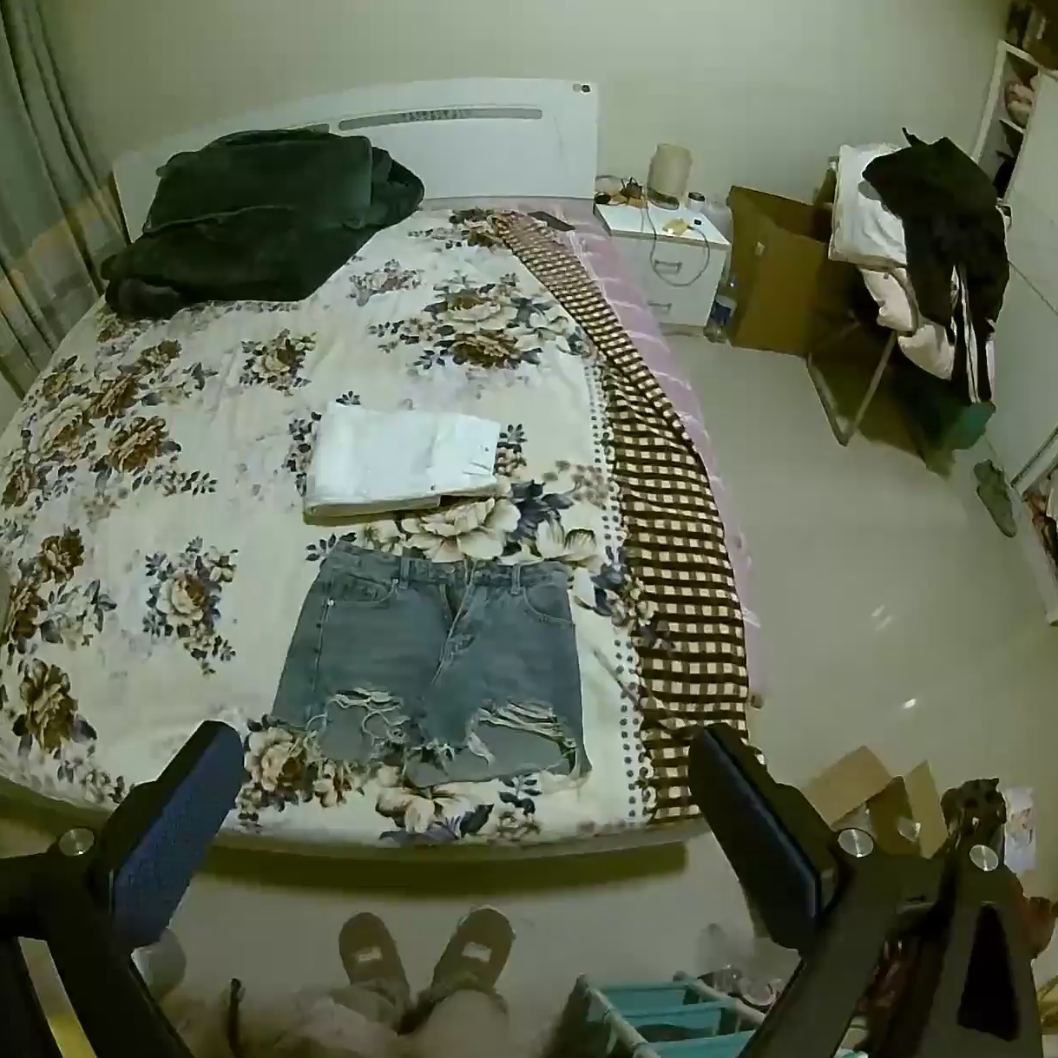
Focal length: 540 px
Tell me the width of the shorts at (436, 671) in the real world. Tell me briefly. Maybe 45.4 centimeters.
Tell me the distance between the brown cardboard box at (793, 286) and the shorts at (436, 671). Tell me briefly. About 204.6 centimeters apart.
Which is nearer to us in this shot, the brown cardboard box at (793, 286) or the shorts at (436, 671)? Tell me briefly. The shorts, it seems.
